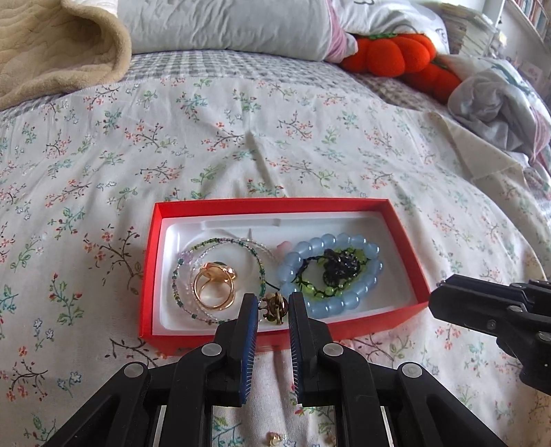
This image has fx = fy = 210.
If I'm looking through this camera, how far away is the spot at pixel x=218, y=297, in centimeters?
about 15.0 cm

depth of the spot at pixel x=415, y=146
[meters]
about 0.414 m

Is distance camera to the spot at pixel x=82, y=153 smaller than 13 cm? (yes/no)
no

